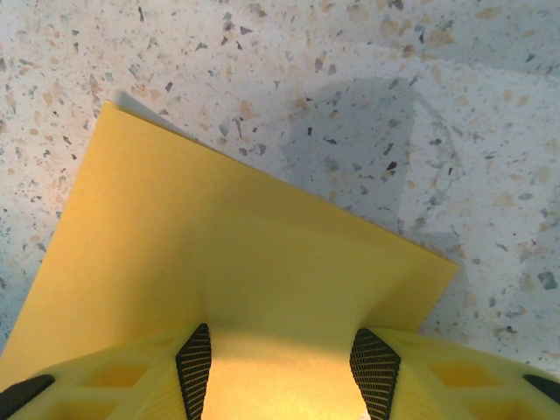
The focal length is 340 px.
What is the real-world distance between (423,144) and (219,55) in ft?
0.168

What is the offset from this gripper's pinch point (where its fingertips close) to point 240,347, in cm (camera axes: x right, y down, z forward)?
(-1.3, 0.3, 0.3)

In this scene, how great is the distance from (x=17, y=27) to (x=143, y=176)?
0.049 metres

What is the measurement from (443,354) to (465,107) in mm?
52

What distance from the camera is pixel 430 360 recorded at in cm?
6.8

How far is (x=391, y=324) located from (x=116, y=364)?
0.064m

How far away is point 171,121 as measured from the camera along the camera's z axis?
0.280 feet

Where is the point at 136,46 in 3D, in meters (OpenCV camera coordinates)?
(-0.035, -0.041, 0.082)

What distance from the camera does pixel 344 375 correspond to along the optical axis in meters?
0.093

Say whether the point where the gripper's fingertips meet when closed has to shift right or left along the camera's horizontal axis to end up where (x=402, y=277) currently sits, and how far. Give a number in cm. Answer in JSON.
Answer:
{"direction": "right", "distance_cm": 2.8}

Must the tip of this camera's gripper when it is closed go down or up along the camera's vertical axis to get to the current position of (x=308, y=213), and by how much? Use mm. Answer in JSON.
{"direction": "up", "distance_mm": 35}

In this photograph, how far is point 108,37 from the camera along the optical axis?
8.3 cm

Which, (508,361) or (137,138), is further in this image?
(137,138)

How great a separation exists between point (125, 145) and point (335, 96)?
54mm

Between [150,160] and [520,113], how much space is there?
0.086 m

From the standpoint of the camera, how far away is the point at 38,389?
5.8 cm

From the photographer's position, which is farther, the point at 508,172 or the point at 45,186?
the point at 45,186

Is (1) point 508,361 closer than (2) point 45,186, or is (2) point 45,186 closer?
(1) point 508,361

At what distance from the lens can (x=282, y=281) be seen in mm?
89

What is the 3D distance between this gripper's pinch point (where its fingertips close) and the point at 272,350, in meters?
0.005

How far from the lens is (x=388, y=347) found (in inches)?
2.89

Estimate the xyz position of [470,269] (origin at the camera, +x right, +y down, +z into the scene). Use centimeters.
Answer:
(4.5, 1.3, 8.1)

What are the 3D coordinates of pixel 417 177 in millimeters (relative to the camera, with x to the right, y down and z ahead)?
(31, -8, 78)

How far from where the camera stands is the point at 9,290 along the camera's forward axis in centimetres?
10.7

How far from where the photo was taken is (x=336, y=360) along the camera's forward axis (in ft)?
0.302
